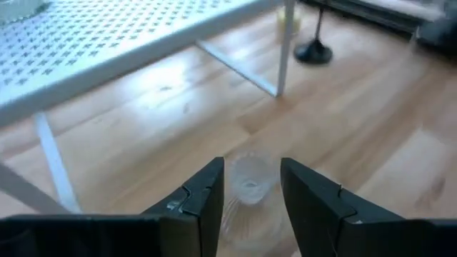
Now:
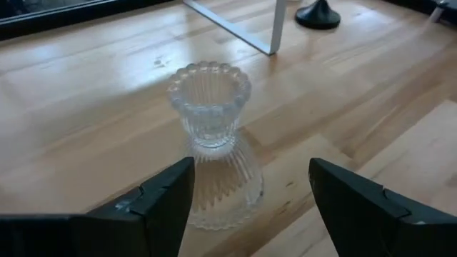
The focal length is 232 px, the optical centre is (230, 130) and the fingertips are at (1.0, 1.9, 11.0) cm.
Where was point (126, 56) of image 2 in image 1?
[160, 106]
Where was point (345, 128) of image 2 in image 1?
[341, 161]
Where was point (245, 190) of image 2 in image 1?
[270, 222]
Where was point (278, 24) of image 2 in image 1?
[283, 67]
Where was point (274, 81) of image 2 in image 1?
[282, 123]
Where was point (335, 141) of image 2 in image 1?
[334, 173]
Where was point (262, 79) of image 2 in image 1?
[272, 122]
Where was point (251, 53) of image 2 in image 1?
[260, 96]
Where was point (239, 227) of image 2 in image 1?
[268, 249]
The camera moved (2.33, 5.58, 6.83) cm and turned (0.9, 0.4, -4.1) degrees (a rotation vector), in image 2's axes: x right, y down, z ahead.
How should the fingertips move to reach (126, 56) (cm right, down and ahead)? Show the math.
In image 1: (160, 106)
Lens distortion: small
With the camera's turn undone = (160, 106) rotated by (-0.9, -0.4, 4.1) degrees = (160, 105)
Shift in y = 105 − 56 = 49 px
Pixels from centre = 105 − 130 = -25 px
Depth = (focal length × move down − pixels from centre × move ahead) ÷ shift = (232 × 5.58 − (-25) × 6.83) ÷ 49 = (1294.56 − (-170.75)) ÷ 49 = 1465.31 ÷ 49 = 29.9 cm
Right of the camera = (x − centre x) × depth ÷ focal length = (126 − 230) × 29.9 ÷ 232 = -13.4 cm
Down from the camera = (y − centre y) × depth ÷ focal length = (56 − 130) × 29.9 ÷ 232 = -9.5 cm
From the fingertips = (right, down, depth) − fingertips = (-13.4, -9.5, 29.9) − (1.0, 1.9, 11.0) = (-14.4, -11.4, 18.9) cm
Between the fingers? no
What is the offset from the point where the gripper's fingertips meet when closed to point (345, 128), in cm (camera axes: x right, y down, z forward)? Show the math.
In image 1: (341, 161)
Lens distortion: small
With the camera's turn undone = (341, 161) rotated by (-0.9, -0.4, 4.1) degrees = (337, 172)
Shift in y = 172 − 128 = 44 px
Pixels from centre = 172 − 130 = 42 px
Depth = (focal length × move down − pixels from centre × move ahead) ÷ shift = (232 × 5.58 − 42 × 6.83) ÷ 44 = (1294.56 − 286.86) ÷ 44 = 1007.7 ÷ 44 = 22.9 cm
Right of the camera = (x − centre x) × depth ÷ focal length = (345 − 230) × 22.9 ÷ 232 = 11.4 cm
Down from the camera = (y − centre y) × depth ÷ focal length = (128 − 130) × 22.9 ÷ 232 = -0.2 cm
From the fingertips = (right, down, depth) − fingertips = (11.4, -0.2, 22.9) − (1.0, 1.9, 11.0) = (10.4, -2.1, 11.9) cm
Between the fingers? no
